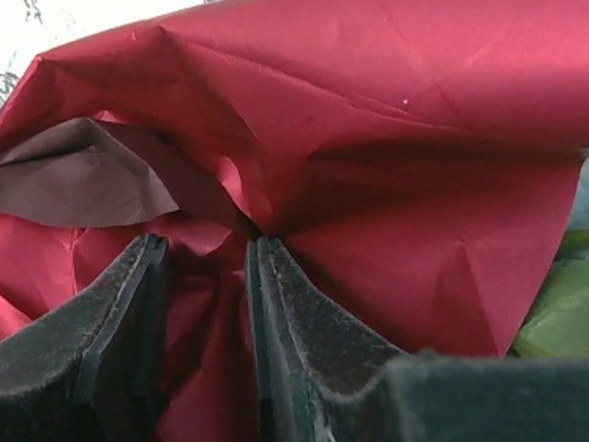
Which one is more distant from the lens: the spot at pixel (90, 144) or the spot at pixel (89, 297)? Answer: The farther one is the spot at pixel (90, 144).
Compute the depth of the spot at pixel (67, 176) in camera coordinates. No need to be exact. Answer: It's 14 centimetres away.
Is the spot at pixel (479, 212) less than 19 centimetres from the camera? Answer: Yes.
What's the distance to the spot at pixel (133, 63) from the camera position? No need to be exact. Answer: Around 13 centimetres.
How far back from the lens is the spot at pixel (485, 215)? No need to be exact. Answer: The depth is 12 centimetres.
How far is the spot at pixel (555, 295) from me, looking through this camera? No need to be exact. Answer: Close to 14 centimetres.
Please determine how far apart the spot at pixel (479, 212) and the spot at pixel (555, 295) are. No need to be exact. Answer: That's roughly 3 centimetres.
